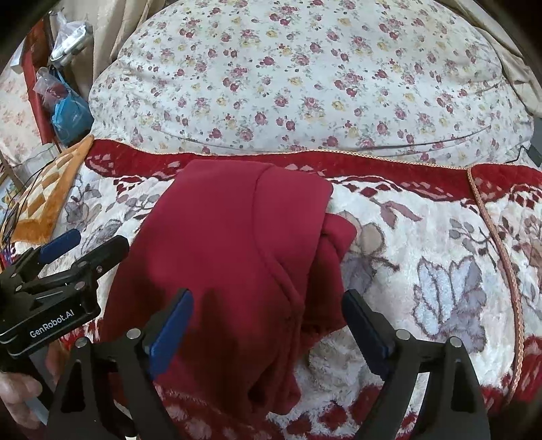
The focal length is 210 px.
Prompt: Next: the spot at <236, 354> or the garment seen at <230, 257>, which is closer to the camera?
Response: The spot at <236, 354>.

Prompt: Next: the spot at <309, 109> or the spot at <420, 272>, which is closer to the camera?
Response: The spot at <420, 272>.

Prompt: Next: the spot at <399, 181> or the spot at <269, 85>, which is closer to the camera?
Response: The spot at <399, 181>.

